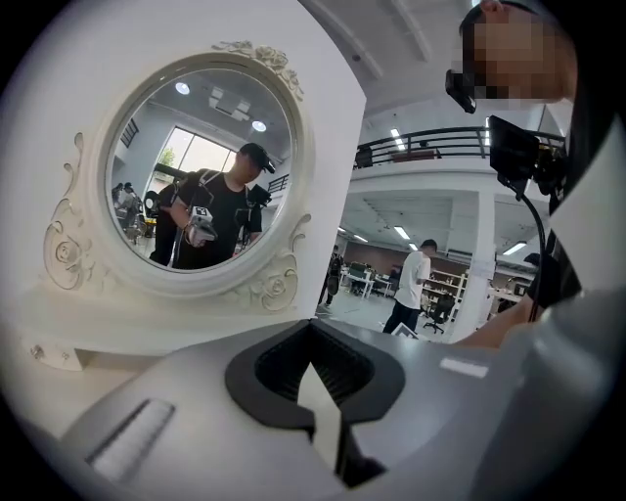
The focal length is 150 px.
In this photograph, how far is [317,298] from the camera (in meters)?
0.61

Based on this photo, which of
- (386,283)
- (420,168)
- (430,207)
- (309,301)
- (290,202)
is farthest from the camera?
(386,283)

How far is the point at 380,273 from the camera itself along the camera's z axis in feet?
16.31

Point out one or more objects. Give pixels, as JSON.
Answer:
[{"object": "oval mirror", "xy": [197, 166]}]

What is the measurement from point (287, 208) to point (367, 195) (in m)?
2.77

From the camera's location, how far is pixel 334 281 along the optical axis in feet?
11.96

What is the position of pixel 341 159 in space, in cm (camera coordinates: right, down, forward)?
(13.2, -36.2, 54.1)

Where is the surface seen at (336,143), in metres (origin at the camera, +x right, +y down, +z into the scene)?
(0.107, -0.405, 0.498)

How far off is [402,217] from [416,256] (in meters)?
2.54

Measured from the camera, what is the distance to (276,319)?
0.42 m

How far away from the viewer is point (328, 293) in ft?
12.14

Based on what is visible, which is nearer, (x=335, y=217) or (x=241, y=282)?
(x=241, y=282)

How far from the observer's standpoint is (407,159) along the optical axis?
2.18 m

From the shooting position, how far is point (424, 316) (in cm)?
381.1

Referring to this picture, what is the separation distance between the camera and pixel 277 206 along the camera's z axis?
39.5 cm

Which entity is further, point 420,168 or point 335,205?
point 420,168

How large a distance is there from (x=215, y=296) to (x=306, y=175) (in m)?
0.40

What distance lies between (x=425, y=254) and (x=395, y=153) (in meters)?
2.14
